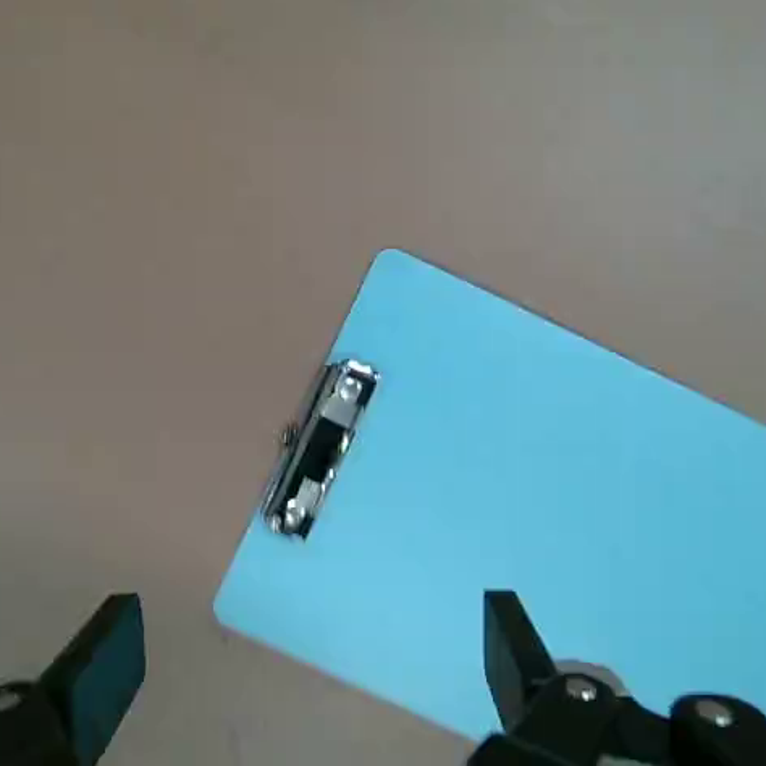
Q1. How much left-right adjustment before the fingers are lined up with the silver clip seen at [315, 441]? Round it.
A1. 0.01 meters left

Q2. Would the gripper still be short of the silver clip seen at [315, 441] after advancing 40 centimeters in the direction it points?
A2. No

